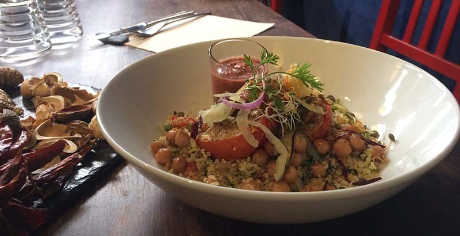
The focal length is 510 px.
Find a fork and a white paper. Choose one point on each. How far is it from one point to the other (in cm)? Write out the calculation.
Fork: at (162, 25), depth ≈ 90.2 cm
White paper: at (198, 33), depth ≈ 88.1 cm
Difference in the image plane ≈ 6.7 cm
Depth difference = 90.2 − 88.1 = 2.1 cm
Straight-line distance = √(difference in the image plane² + depth difference²) = √(6.7² + 2.1²) = 7.0 cm
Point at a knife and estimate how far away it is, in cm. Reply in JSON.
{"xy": [143, 25], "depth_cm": 88.0}
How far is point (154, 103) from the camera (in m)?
0.633
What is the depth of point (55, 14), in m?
0.895
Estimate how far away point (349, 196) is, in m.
0.450
